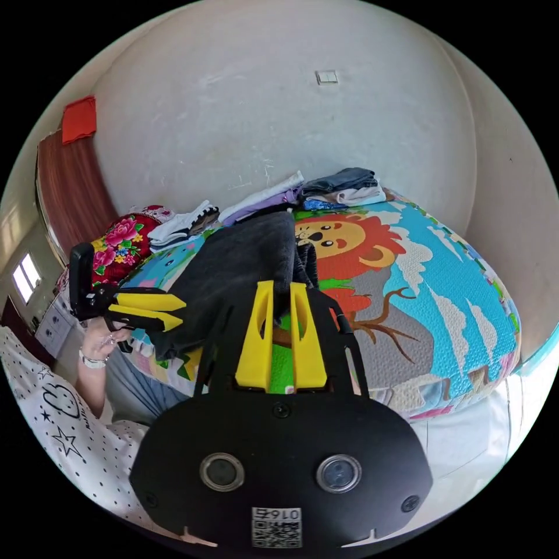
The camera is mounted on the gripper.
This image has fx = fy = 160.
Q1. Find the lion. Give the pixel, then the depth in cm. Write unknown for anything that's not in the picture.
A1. (343, 239), 38.1 centimeters

